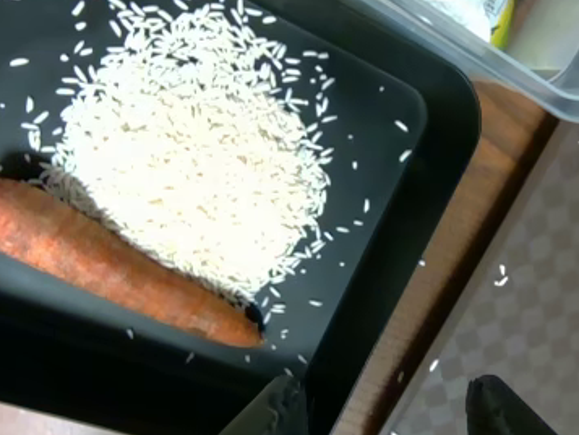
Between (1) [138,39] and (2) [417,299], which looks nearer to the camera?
(1) [138,39]

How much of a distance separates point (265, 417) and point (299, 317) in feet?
0.590

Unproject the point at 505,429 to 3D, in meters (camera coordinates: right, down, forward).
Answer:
(0.029, 0.029, 0.068)

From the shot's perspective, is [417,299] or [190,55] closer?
[190,55]

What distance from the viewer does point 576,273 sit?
26.1 cm

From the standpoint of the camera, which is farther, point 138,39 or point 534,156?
point 534,156

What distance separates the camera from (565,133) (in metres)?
0.241

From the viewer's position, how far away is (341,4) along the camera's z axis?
7.96 inches

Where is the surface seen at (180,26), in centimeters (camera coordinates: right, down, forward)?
(-4.3, -7.7, 22.3)

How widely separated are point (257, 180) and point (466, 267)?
0.371ft

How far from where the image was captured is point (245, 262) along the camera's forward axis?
247 millimetres

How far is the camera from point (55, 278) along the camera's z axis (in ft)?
0.810

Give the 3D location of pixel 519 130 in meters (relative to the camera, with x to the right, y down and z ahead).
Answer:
(0.112, -0.043, 0.242)

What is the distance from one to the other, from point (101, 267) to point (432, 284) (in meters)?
0.150

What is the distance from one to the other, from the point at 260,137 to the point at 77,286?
0.339 feet

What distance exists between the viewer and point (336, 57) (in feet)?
0.747

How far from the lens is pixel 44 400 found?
22.6 cm

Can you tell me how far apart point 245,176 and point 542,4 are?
15.0 cm

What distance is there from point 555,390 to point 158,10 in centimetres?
27.7

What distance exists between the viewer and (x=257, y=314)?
255 millimetres

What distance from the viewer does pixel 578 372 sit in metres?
0.277
